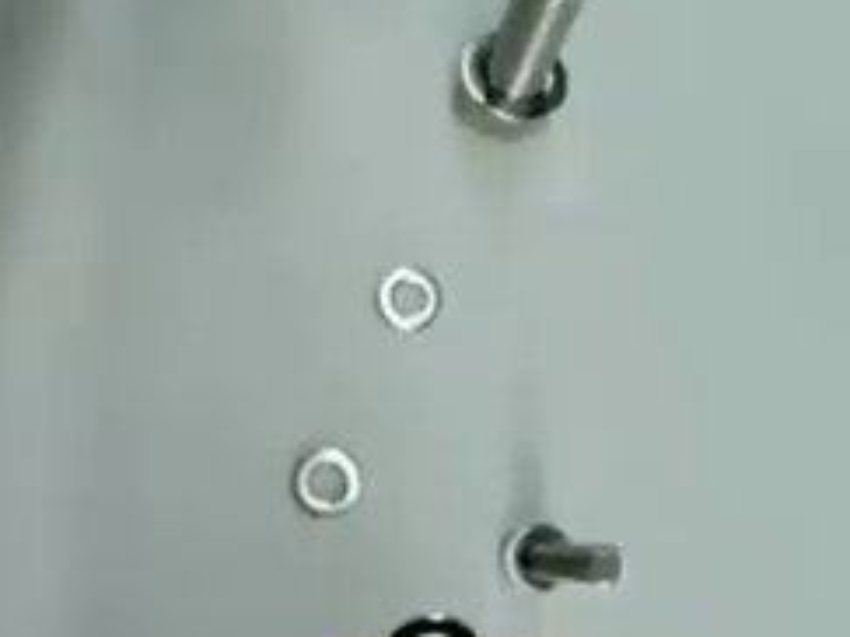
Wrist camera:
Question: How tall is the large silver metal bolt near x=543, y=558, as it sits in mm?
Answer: 61 mm

